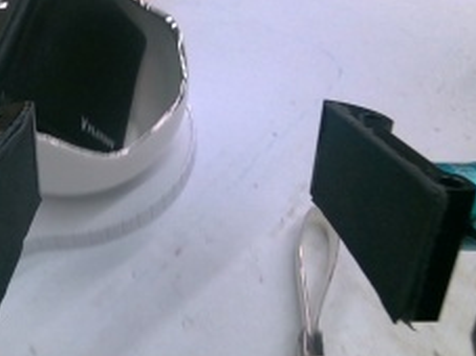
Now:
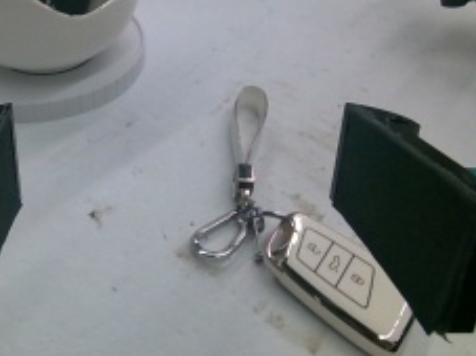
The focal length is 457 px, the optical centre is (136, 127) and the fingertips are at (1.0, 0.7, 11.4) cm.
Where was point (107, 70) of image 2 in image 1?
[153, 181]
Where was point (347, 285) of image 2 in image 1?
out of view
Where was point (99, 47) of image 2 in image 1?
[143, 166]
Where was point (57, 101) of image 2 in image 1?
[98, 229]
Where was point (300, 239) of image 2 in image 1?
out of view
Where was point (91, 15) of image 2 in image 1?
[128, 151]
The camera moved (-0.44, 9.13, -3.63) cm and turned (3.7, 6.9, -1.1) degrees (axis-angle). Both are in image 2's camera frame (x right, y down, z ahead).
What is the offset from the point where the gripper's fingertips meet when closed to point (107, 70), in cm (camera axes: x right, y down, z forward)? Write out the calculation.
Same point in image 1: (153, 181)
Lens distortion: small
With the camera's turn undone = (153, 181) rotated by (-3.7, -6.9, 1.1) degrees = (96, 211)
Parallax in y = 211 - 70 = 141 px
Pixels from centre = 211 - 127 = 84 px
Depth = (focal length * move down - pixels from centre * move ahead) / parallax = (457 * 9.13 - 84 * (-3.63)) / 141 = (4172.41 - (-304.92)) / 141 = 4477.33 / 141 = 31.8 cm
Right of the camera = (x - centre x) * depth / focal length = (107 - 136) * 31.8 / 457 = -2.0 cm
Down from the camera = (y - centre y) * depth / focal length = (70 - 127) * 31.8 / 457 = -4.0 cm
Offset = (right, down, depth) - fingertips = (-2.0, -4.0, 31.8) - (1.0, 0.7, 11.4) = (-3.0, -4.7, 20.4) cm
Would closing now pinch that exact spot? no
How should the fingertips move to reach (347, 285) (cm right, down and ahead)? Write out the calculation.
Same point in image 1: out of view, so can't triangulate
Depth by eye: about 19.9 cm
Right of the camera = (x - centre x) * depth / focal length = (347 - 136) * 19.9 / 457 = 9.2 cm
Down from the camera = (y - centre y) * depth / focal length = (285 - 127) * 19.9 / 457 = 6.9 cm
Offset = (right, down, depth) - fingertips = (9.2, 6.9, 19.9) - (1.0, 0.7, 11.4) = (8.2, 6.2, 8.5) cm
Would closing now pinch that exact spot? no
